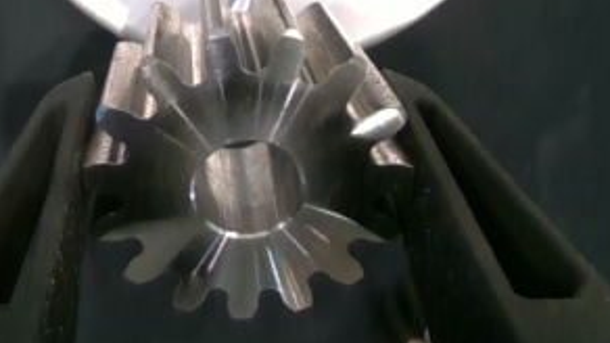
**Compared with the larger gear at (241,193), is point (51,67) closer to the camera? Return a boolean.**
false

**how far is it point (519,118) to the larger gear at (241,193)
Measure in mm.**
109 mm

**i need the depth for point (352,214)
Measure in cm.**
10.9 cm

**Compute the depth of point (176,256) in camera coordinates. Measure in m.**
0.109 m

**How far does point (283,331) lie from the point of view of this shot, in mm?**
214 mm

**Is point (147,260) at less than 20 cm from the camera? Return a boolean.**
true

